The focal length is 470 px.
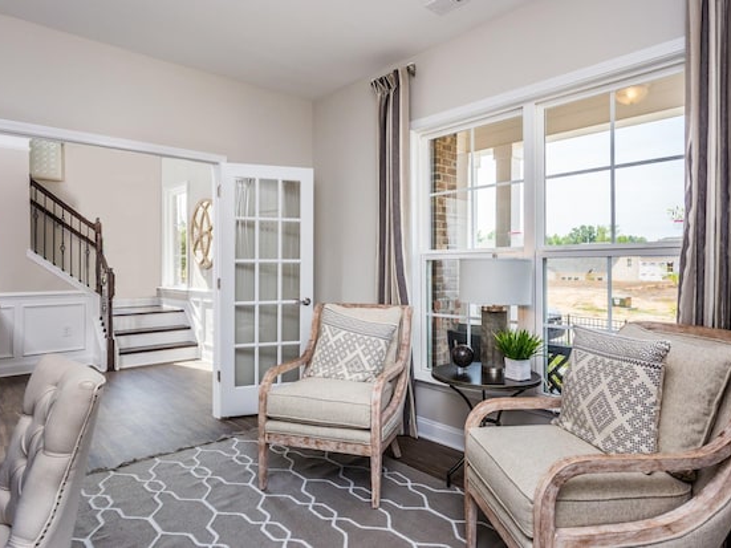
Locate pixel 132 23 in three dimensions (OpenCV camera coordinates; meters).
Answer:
(-1.46, -1.56, 2.92)

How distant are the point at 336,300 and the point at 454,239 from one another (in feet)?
4.21

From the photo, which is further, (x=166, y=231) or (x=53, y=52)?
(x=166, y=231)

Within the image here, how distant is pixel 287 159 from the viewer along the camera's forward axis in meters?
4.20

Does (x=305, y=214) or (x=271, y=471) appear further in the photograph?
(x=305, y=214)

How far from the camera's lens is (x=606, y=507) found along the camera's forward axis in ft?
4.83

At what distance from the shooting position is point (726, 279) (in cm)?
193

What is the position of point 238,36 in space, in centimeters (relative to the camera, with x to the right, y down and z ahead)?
(-84, -157, 310)

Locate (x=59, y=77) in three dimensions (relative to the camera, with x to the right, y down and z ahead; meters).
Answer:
(-1.97, -1.26, 3.01)

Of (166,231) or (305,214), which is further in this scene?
(166,231)

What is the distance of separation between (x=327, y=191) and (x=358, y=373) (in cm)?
194

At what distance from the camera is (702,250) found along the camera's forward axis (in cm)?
201

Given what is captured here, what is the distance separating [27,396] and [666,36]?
289 cm

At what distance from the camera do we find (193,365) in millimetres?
5688

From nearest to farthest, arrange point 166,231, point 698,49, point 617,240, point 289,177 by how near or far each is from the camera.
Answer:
point 698,49 → point 617,240 → point 289,177 → point 166,231

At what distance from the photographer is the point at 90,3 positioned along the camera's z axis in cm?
269

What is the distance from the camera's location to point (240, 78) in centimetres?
382

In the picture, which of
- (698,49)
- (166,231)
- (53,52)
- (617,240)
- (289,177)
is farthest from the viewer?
(166,231)

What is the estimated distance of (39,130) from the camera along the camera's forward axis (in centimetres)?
291

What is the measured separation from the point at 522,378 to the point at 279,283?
217 centimetres

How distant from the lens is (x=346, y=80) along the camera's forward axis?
3.82m

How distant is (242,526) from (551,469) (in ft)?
4.75

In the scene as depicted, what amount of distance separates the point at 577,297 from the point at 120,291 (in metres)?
6.28
